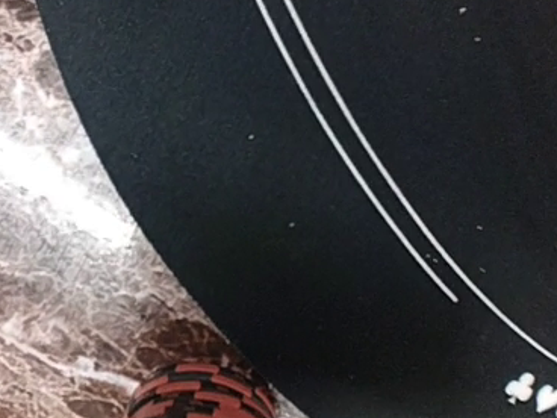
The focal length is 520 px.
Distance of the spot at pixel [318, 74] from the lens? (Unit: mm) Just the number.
104
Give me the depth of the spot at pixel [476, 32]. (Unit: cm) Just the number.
10.3
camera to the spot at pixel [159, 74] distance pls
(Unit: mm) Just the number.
103
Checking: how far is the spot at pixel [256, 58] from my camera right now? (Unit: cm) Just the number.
10.3
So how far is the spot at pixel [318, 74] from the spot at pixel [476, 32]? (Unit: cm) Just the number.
3.6
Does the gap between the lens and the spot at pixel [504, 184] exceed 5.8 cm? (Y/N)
Y
